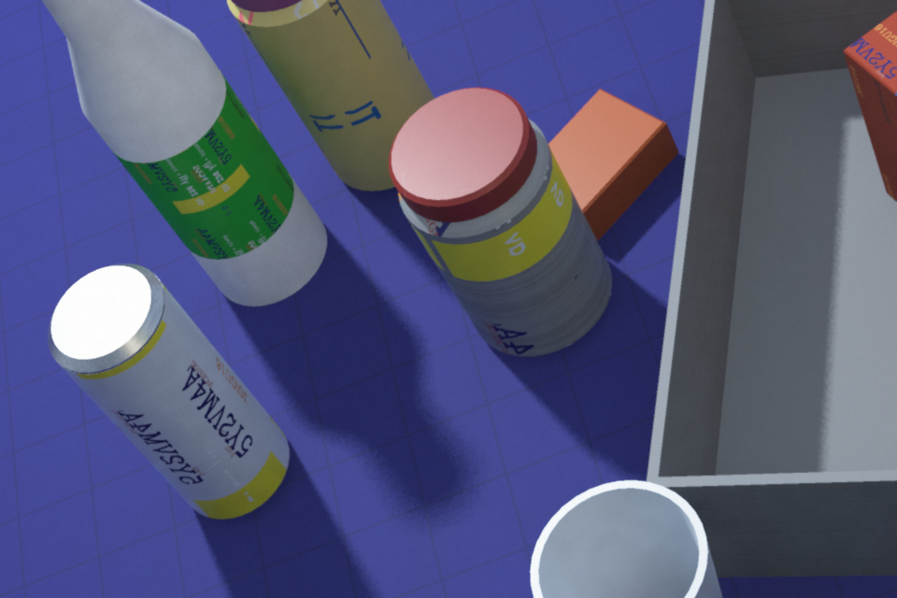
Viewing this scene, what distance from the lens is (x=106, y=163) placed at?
107.8 cm

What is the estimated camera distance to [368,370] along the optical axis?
36.91 inches

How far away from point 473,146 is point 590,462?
146 mm

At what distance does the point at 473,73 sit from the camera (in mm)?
1021

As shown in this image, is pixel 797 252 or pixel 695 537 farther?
pixel 797 252

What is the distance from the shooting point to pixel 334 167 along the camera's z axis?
0.991m

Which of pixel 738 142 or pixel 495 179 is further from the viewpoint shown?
pixel 738 142

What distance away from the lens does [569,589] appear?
768 millimetres

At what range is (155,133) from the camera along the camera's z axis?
881mm

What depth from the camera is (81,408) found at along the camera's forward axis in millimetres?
987

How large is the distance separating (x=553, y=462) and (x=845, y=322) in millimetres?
137

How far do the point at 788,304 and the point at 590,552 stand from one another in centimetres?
16.5

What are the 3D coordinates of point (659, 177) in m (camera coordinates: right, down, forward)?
(0.097, -0.056, 0.941)

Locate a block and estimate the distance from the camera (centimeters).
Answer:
(611, 157), 92.6 centimeters

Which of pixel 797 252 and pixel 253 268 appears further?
pixel 253 268

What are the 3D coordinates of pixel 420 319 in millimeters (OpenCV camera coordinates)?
(-13, 9, 944)

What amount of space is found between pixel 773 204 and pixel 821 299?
0.058 metres

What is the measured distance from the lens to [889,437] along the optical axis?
0.820 m
